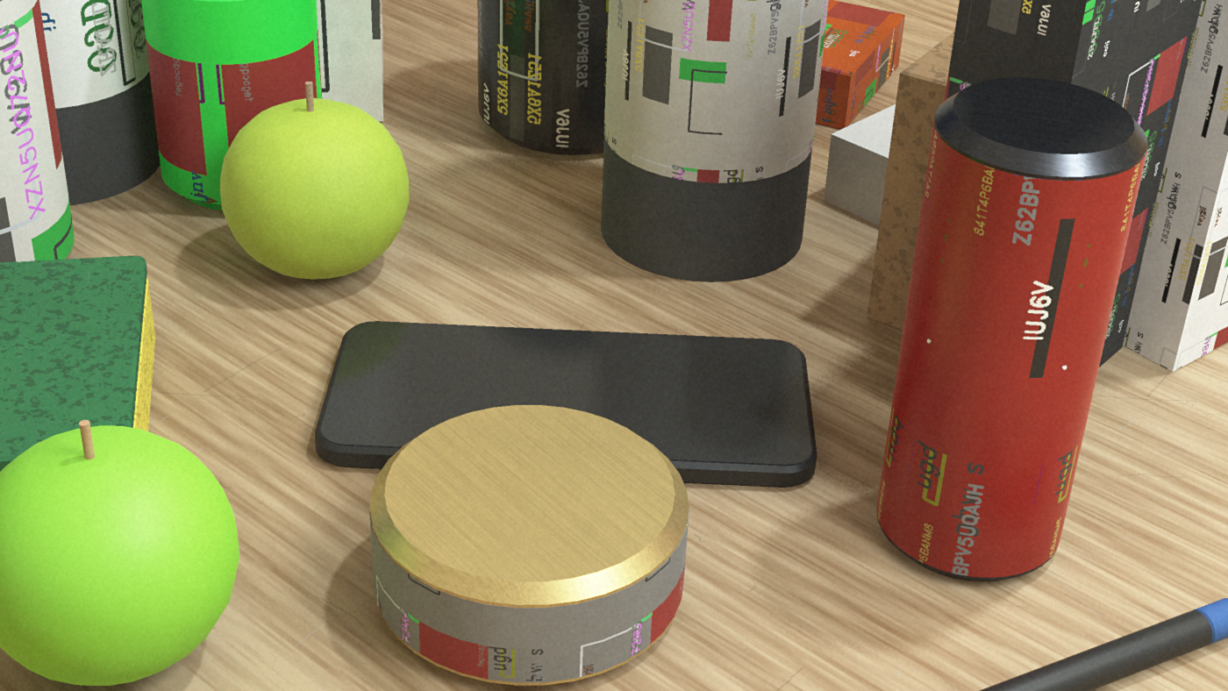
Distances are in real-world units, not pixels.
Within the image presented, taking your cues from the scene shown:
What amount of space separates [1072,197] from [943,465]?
87 mm

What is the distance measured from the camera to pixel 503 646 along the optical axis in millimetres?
440

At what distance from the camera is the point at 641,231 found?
0.63 m

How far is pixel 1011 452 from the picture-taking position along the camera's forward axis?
1.524 feet

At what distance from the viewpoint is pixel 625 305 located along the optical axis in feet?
2.01

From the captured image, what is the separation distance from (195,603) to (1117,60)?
0.959ft

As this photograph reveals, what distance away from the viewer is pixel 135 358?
0.52 m

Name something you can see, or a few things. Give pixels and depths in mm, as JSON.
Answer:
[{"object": "can", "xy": [528, 544], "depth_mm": 445}]

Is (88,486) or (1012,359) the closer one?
(88,486)

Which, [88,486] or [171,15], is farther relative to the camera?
[171,15]

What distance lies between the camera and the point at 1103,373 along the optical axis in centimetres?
58.7

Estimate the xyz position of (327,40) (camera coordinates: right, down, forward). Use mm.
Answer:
(-115, -123, 706)

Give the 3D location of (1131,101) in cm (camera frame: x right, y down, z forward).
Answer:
(15.3, -7.2, 51.8)

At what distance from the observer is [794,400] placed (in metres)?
0.55

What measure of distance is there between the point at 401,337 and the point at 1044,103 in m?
0.23

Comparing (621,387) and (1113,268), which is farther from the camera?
(621,387)

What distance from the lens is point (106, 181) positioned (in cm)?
66.1

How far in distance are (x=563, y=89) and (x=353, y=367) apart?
17.9 cm
